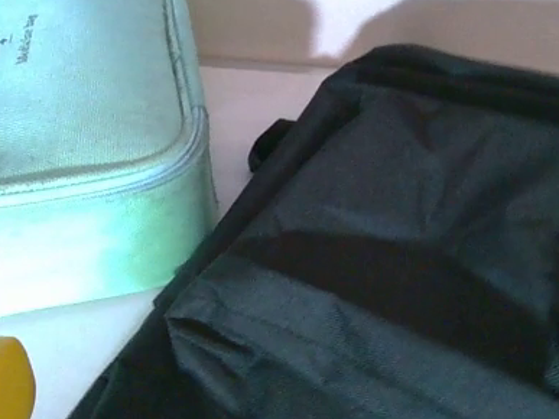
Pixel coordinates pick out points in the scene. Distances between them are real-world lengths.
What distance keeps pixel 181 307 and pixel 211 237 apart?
47 millimetres

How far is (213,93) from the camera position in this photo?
1.447 feet

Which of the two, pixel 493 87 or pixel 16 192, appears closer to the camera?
pixel 16 192

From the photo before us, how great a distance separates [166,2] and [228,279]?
213 millimetres

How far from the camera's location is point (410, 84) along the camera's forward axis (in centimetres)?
31.3

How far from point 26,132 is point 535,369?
24.0 centimetres

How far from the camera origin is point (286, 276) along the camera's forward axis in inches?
9.48

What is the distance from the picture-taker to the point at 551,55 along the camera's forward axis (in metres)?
0.468

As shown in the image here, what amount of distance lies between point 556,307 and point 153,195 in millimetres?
178

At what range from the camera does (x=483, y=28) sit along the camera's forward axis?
457mm

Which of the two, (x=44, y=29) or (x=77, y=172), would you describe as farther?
(x=44, y=29)

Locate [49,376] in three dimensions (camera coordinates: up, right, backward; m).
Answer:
(-0.079, -0.110, -0.286)

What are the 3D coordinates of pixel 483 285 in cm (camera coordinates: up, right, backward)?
(-3.0, 8.2, -23.0)

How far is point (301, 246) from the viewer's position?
253 millimetres

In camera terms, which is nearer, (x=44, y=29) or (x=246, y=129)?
(x=44, y=29)

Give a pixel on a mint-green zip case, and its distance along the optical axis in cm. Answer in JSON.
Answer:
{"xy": [3, 127], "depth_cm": 27.2}

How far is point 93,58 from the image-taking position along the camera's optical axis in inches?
12.35

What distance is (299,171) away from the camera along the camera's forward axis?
28.0 cm
